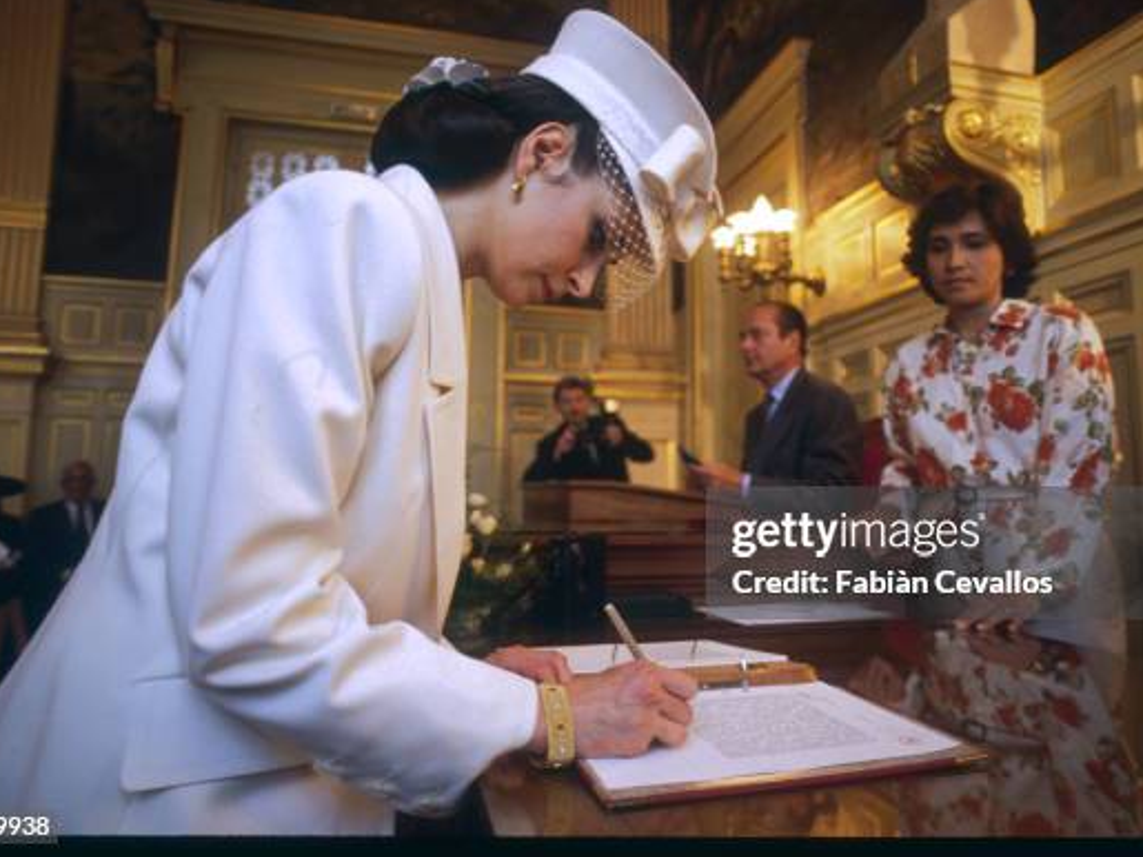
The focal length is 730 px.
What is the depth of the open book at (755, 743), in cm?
66.8
